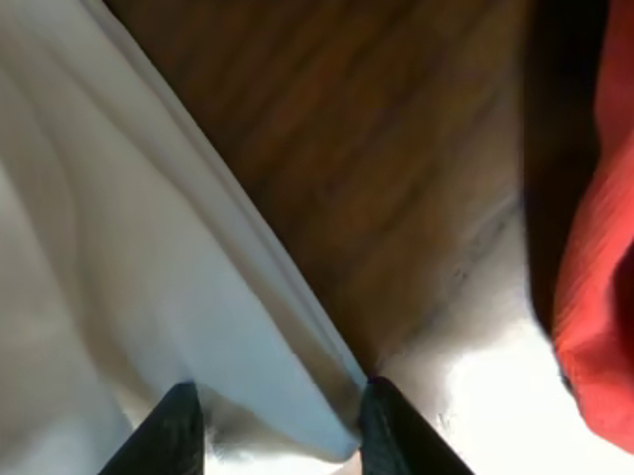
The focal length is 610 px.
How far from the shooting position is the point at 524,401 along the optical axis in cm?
9.8

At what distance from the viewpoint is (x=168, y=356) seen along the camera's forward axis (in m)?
0.094

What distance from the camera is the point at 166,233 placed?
8.8cm

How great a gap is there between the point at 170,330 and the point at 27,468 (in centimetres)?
4.0

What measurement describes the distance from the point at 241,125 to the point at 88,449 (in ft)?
0.200

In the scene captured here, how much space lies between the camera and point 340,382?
0.312ft

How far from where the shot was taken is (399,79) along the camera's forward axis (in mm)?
83

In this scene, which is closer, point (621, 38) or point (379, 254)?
point (621, 38)

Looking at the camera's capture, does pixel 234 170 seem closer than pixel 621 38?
No

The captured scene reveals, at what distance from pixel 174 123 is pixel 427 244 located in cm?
4.1

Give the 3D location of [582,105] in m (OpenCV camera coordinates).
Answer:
(0.036, -0.018, 0.083)

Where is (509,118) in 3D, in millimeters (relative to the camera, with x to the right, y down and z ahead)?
(26, -16, 84)

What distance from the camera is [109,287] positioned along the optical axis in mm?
91

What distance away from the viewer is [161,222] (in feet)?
0.288

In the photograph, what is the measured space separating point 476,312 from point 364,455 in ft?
0.090

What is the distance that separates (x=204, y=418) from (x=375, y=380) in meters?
0.028

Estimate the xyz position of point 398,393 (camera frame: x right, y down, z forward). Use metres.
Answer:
(0.011, 0.022, 0.089)

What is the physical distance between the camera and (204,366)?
94 mm

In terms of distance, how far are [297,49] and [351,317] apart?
0.134 feet

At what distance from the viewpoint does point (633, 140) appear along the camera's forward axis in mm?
68
